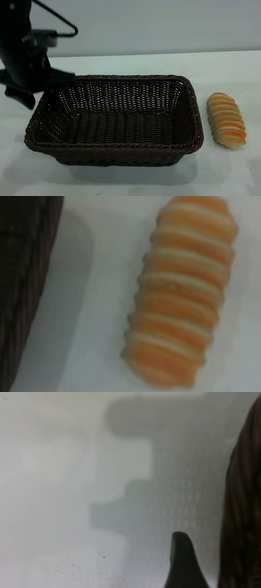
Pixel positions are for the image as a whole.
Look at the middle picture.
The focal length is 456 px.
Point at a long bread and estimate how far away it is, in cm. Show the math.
Location: (183, 287)
Edge pixels: (138, 279), (222, 300)
Apparent span = √((222 − 138)² + (300 − 279)²) = 87 px
Actual span ≈ 6.1 cm
Distance = focal length × actual span ÷ apparent span = 456 × 6.1 ÷ 87 = 32.0 cm
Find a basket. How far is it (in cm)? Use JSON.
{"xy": [25, 327], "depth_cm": 26.9}
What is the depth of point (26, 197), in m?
0.314
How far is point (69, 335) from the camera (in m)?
0.352
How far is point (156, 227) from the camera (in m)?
0.346
